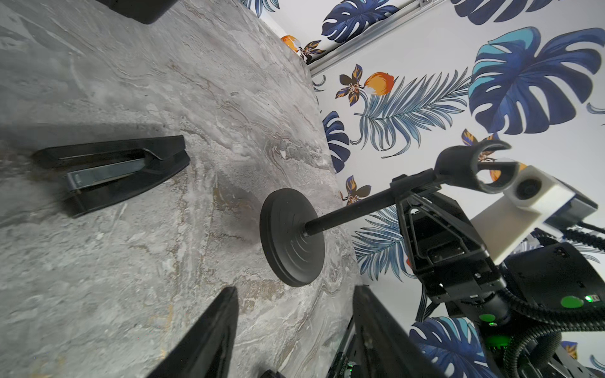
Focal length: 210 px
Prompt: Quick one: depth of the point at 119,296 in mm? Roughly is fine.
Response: 174 mm from the camera.

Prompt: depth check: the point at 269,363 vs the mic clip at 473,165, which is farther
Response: The point at 269,363.

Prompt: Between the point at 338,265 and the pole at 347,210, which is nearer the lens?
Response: Pretty sure it's the pole at 347,210.

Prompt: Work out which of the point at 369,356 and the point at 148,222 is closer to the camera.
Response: The point at 369,356, by the look of it.

